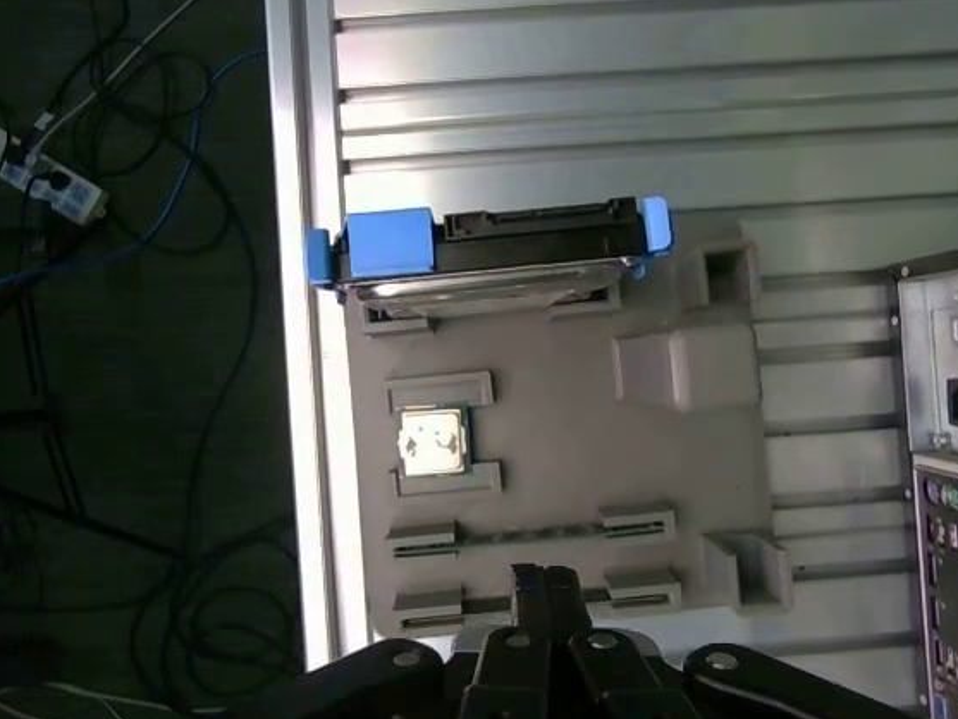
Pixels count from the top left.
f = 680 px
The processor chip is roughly 3.6 cm across.
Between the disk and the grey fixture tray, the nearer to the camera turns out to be the disk.
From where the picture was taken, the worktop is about 37.4 cm away.
